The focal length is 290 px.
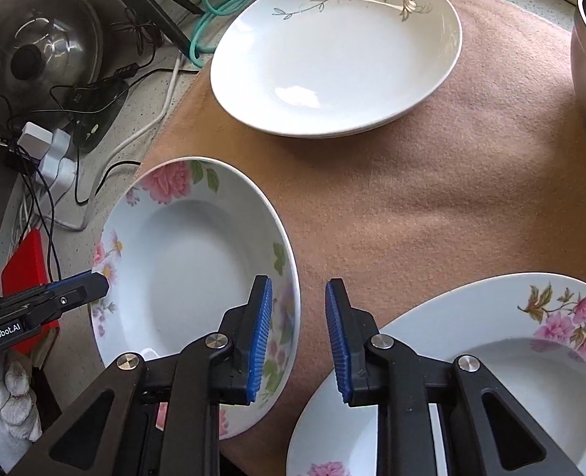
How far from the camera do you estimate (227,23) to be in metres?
0.291

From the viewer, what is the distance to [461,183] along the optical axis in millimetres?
134

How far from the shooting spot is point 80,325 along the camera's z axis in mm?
278

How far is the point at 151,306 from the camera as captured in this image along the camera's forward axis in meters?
0.196

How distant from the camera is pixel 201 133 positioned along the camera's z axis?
0.699 ft

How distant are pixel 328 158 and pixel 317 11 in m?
0.144

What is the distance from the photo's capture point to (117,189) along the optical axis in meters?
0.292

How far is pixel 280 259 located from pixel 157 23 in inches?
12.49

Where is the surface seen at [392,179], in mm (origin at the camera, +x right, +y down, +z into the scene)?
(55, -32, 151)

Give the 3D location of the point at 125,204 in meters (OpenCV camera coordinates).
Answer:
(-0.124, -0.022, 0.188)

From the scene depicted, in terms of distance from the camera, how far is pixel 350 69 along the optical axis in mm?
171

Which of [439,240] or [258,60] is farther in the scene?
[258,60]

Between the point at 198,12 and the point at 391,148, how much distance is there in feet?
1.213

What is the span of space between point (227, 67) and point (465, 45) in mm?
178

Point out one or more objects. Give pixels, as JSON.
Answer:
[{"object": "larger floral plate", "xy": [530, 367]}, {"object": "pot lid", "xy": [34, 55]}]

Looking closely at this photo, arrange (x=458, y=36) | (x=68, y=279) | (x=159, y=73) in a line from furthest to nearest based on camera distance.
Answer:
(x=159, y=73), (x=68, y=279), (x=458, y=36)

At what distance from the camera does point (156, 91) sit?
309mm

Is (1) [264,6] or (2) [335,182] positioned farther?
(1) [264,6]
